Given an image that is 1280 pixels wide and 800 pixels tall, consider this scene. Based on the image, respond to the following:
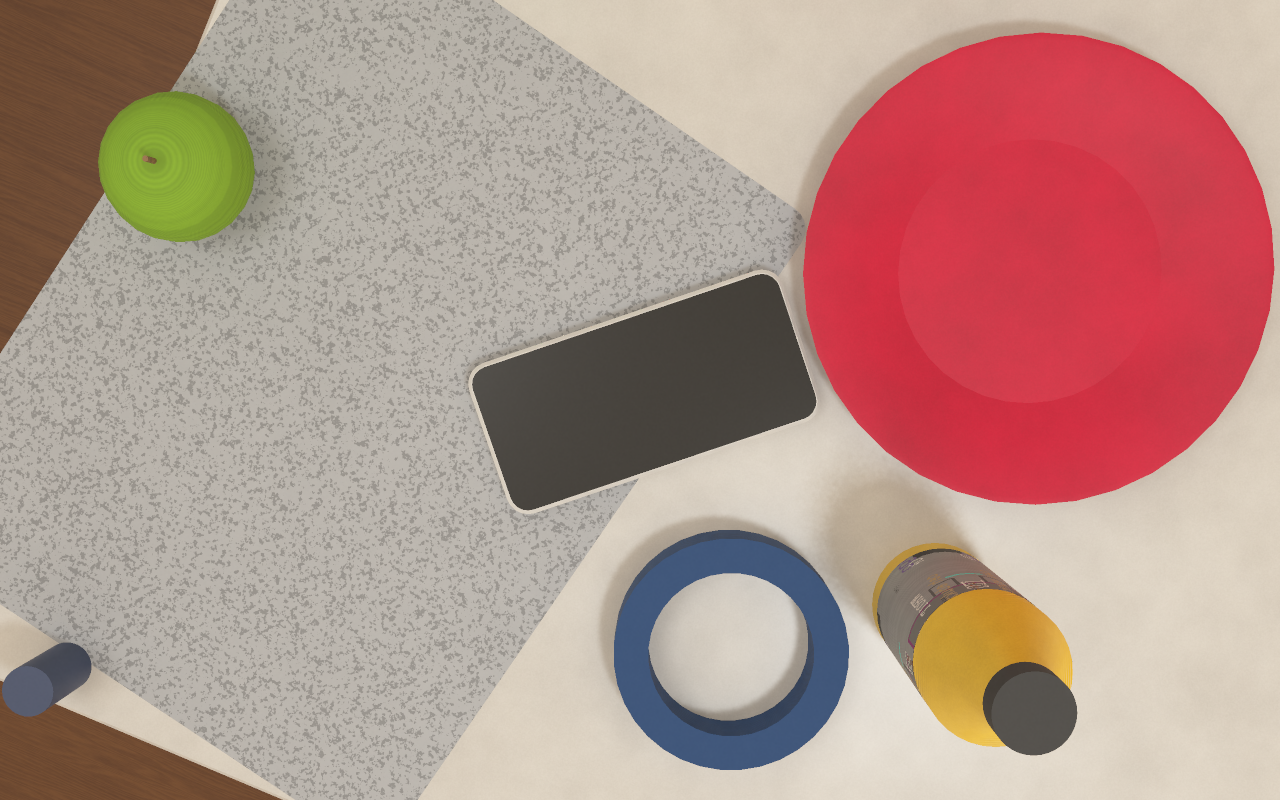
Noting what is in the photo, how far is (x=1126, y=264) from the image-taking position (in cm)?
64.9

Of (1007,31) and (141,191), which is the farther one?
(1007,31)

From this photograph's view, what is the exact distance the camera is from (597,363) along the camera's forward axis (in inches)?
25.60

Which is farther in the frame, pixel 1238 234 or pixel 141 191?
pixel 1238 234

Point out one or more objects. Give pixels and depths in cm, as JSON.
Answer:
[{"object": "bottle", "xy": [976, 650], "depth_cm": 52.3}, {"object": "phone", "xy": [644, 392], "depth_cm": 65.1}]

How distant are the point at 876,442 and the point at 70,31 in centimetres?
106.7

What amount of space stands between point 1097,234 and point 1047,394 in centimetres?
7.7

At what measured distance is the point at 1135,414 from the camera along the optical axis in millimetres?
647

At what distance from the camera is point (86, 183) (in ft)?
4.60

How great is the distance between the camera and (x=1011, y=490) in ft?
2.11

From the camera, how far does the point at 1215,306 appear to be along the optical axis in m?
0.64

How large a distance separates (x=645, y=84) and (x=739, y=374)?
0.14m

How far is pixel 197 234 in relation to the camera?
0.62 metres

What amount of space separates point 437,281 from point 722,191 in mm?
139

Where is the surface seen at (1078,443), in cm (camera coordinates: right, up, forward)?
(20.2, -2.0, 64.8)

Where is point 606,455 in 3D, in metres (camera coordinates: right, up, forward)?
(-0.016, -0.026, 0.653)

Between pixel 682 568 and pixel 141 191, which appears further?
pixel 682 568

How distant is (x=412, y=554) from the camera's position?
0.67 metres
